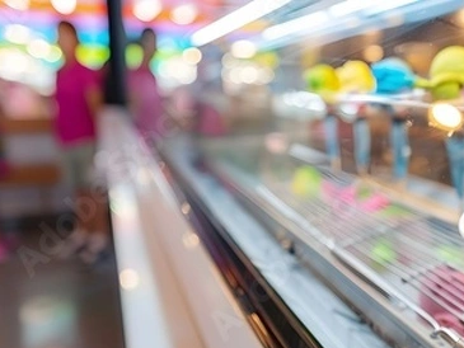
- Need depth of the green ice cream display figure at (462, 92) from the camera. Measure in inches. Roughly is fine. Spell it out.
- Nineteen inches
- Need depth of the green ice cream scoop at (455, 74) from the camera. Measure in inches. Roughly is fine. Spell it out.
- Nineteen inches
